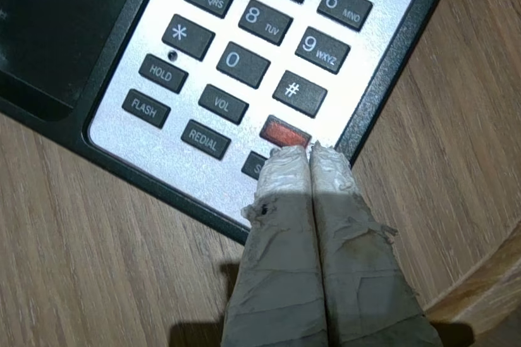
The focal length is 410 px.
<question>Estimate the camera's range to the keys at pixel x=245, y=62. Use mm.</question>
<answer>129 millimeters.</answer>
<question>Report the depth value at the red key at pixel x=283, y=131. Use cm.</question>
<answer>13.0 centimeters.</answer>
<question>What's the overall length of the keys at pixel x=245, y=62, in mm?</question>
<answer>15 millimeters.</answer>
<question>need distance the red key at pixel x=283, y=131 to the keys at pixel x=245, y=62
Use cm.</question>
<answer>2.5 centimeters.</answer>
